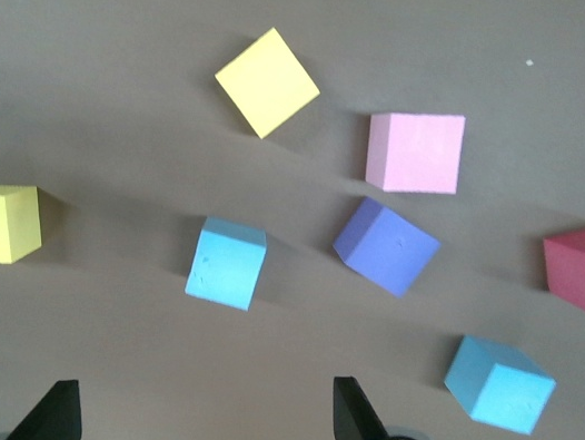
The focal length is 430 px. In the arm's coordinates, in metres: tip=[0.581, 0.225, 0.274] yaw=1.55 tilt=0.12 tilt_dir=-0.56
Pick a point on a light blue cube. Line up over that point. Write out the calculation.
Light blue cube: pixel (501, 388)
Going straight down, the gripper lands at: (235, 244)
Gap right in the picture ≈ 0.246 m
Gap up in the picture ≈ -0.138 m
Picture right, in the arm's axes = (cos(yaw), sin(yaw)) = (cos(1.55), sin(1.55)) = (0.021, 1.000)
Picture up, in the arm's axes = (-sin(yaw), cos(yaw)) = (-1.000, 0.021)
Move = gap right × picture right + gap up × picture up = 0.246 × (0.021, 1.000) + (-0.138) × (-1.000, 0.021) = (0.143, 0.243) m
Goal = tip + move = (0.581, 0.225) + (0.143, 0.243) = (0.724, 0.468) m
Distance to move = √(0.143² + 0.243²) = 0.282 m
Lined up to begin with (within 0.02 m)? 0.282 ≥ 0.02, so no
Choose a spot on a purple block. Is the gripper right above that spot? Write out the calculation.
Purple block: pixel (379, 244)
Going straight down, the gripper lands at: (235, 244)
Gap right in the picture ≈ 0.124 m
Gap up in the picture ≈ 0.001 m
Picture right, in the arm's axes = (cos(yaw), sin(yaw)) = (cos(1.55), sin(1.55)) = (0.021, 1.000)
Picture up, in the arm's axes = (-sin(yaw), cos(yaw)) = (-1.000, 0.021)
Move = gap right × picture right + gap up × picture up = 0.124 × (0.021, 1.000) + 0.001 × (-1.000, 0.021) = (0.002, 0.124) m
Goal = tip + move = (0.581, 0.225) + (0.002, 0.124) = (0.583, 0.349) m
Distance to move = √(0.002² + 0.124²) = 0.124 m
Lined up (within 0.02 m)? 0.124 ≥ 0.02, so no
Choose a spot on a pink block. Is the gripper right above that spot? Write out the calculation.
Pink block: pixel (414, 148)
Going straight down, the gripper lands at: (235, 244)
Gap right in the picture ≈ 0.147 m
Gap up in the picture ≈ 0.081 m
Picture right, in the arm's axes = (cos(yaw), sin(yaw)) = (cos(1.55), sin(1.55)) = (0.021, 1.000)
Picture up, in the arm's axes = (-sin(yaw), cos(yaw)) = (-1.000, 0.021)
Move = gap right × picture right + gap up × picture up = 0.147 × (0.021, 1.000) + 0.081 × (-1.000, 0.021) = (-0.078, 0.149) m
Goal = tip + move = (0.581, 0.225) + (-0.078, 0.149) = (0.503, 0.374) m
Distance to move = √((-0.078)² + 0.149²) = 0.168 m
Lined up (within 0.02 m)? 0.168 ≥ 0.02, so no
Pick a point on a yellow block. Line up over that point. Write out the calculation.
Yellow block: pixel (266, 81)
Going straight down, the gripper lands at: (235, 244)
Gap right in the picture ≈ 0.025 m
Gap up in the picture ≈ 0.135 m
Picture right, in the arm's axes = (cos(yaw), sin(yaw)) = (cos(1.55), sin(1.55)) = (0.021, 1.000)
Picture up, in the arm's axes = (-sin(yaw), cos(yaw)) = (-1.000, 0.021)
Move = gap right × picture right + gap up × picture up = 0.025 × (0.021, 1.000) + 0.135 × (-1.000, 0.021) = (-0.134, 0.028) m
Goal = tip + move = (0.581, 0.225) + (-0.134, 0.028) = (0.447, 0.253) m
Distance to move = √((-0.134)² + 0.028²) = 0.137 m
Lined up to begin with (within 0.02 m)? 0.137 ≥ 0.02, so no
